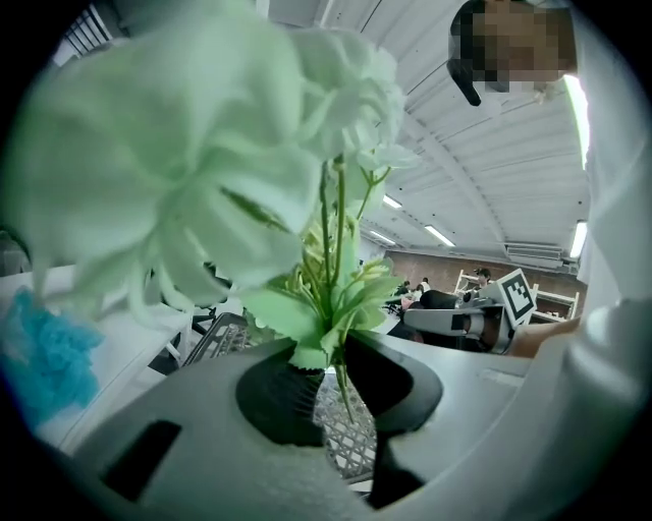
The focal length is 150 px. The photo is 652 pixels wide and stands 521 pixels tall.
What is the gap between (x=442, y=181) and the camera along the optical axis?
209.9cm

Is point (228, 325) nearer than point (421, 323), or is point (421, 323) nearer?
point (421, 323)

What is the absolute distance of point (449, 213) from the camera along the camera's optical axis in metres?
2.801

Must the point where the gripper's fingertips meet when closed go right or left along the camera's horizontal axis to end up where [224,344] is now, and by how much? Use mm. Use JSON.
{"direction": "left", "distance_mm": 356}

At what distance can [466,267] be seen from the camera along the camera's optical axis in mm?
3675

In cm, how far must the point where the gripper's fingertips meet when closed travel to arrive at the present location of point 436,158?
235.0

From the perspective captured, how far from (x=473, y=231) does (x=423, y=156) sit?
2502 millimetres

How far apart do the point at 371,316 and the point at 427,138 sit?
7.610ft

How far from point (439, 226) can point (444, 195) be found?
1.375m

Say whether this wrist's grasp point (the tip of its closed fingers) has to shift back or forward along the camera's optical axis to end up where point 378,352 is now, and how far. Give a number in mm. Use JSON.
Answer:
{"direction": "back", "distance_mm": 38}

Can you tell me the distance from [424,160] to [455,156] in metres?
0.479

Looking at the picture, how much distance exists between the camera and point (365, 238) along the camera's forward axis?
438.8cm

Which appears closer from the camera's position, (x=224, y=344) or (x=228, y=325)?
(x=224, y=344)

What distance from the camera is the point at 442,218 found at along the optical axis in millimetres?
3117

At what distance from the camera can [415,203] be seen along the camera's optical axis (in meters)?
3.086

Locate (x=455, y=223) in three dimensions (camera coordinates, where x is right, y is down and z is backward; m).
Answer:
(2.977, -0.868, -3.013)

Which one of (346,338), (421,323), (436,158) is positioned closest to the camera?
(346,338)

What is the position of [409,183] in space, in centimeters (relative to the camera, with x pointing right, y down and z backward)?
(150.4, -146.1, -258.5)

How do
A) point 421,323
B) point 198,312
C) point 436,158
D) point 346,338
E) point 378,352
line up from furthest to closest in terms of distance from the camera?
1. point 436,158
2. point 198,312
3. point 421,323
4. point 346,338
5. point 378,352

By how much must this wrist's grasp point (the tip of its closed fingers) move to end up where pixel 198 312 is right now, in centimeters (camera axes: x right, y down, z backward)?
(-111.7, 39.4, -91.3)

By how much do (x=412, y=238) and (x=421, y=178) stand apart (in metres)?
2.148

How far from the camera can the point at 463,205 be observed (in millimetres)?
2334

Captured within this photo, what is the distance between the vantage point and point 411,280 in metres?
4.381

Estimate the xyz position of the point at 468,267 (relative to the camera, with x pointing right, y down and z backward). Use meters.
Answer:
(4.050, 0.216, -3.640)

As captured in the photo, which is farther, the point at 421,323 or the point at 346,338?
the point at 421,323

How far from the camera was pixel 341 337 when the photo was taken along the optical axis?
0.098m

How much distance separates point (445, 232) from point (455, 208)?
1.327m
